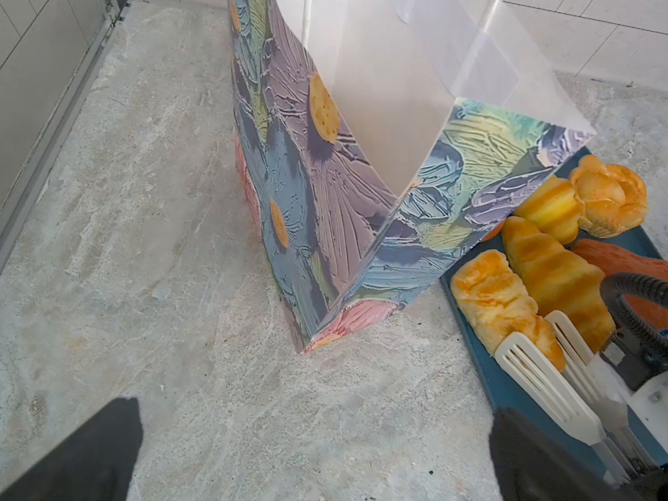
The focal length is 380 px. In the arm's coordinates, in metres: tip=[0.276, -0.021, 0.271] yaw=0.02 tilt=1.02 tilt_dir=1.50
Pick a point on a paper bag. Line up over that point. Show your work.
Paper bag: at (322, 190)
Spot straight below the gripper: (269, 443)
Error right in the image ≈ 0.011 m
Error up in the image ≈ 0.093 m
Image right, in the arm's axes = (cos(yaw), sin(yaw)) = (cos(0.02), sin(0.02)) = (1.000, 0.020)
Image up, in the arm's axes = (-sin(yaw), cos(yaw)) = (-0.020, 1.000)
Move = error right × image right + error up × image up = 0.011 × (1.000, 0.020) + 0.093 × (-0.020, 1.000) = (0.009, 0.093) m
New position = tip + move = (0.276, -0.021) + (0.009, 0.093) = (0.285, 0.072) m
Length of the move = √(0.009² + 0.093²) = 0.093 m
Lined up before the move (within 0.02 m)? 0.093 ≥ 0.02, so no
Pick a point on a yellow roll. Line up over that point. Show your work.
Yellow roll: at (498, 308)
Spot straight below the gripper: (269, 443)
Error right in the image ≈ 0.202 m
Error up in the image ≈ 0.096 m
Image right, in the arm's axes = (cos(yaw), sin(yaw)) = (cos(0.02), sin(0.02)) = (1.000, 0.020)
Image up, in the arm's axes = (-sin(yaw), cos(yaw)) = (-0.020, 1.000)
Move = error right × image right + error up × image up = 0.202 × (1.000, 0.020) + 0.096 × (-0.020, 1.000) = (0.200, 0.100) m
New position = tip + move = (0.276, -0.021) + (0.200, 0.100) = (0.476, 0.079) m
Length of the move = √(0.200² + 0.100²) = 0.224 m
Lined up before the move (within 0.02 m)? 0.224 ≥ 0.02, so no
